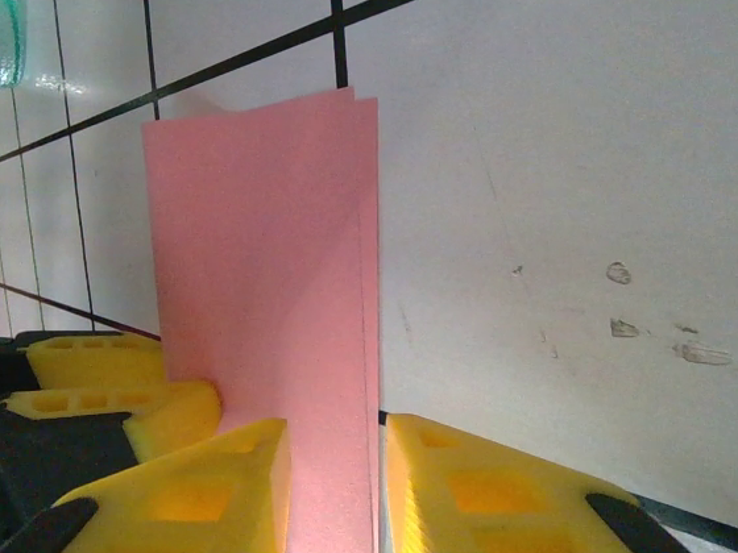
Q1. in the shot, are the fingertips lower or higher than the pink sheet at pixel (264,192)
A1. Lower.

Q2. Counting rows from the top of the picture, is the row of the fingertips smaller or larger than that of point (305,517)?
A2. Smaller.

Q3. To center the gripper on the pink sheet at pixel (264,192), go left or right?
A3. Left.

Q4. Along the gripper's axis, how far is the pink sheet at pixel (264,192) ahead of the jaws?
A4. Approximately 8.0 cm.

